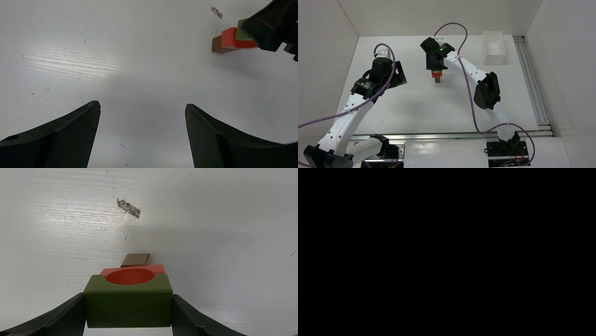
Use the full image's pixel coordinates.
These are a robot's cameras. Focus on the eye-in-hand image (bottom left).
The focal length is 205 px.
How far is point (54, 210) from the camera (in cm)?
24.9
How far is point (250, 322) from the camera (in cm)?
27.2
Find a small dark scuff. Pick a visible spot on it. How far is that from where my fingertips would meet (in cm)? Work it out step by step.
Where the fingertips would meet: pixel (128, 298), depth: about 14.9 cm
Small dark scuff: pixel (128, 208), depth: about 24.2 cm
Ahead = object depth - fingertip depth = 24.2 - 14.9 = 9.3 cm
Right of the fingertips: about -0.3 cm
Down from the fingertips: about -9.5 cm
Straight-line distance = sqrt(ahead^2 + right^2 + down^2) = sqrt(9.3^2 + (-0.3)^2 + (-9.5)^2) = 13.3 cm
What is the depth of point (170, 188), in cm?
23.3
